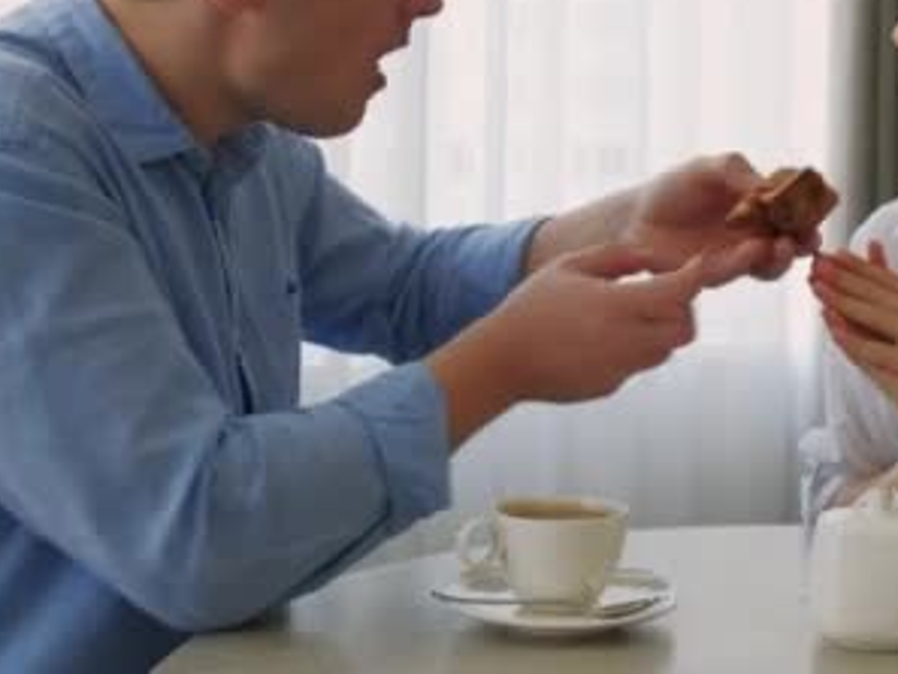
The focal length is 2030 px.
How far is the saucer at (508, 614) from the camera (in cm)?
140.5
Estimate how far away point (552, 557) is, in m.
1.369
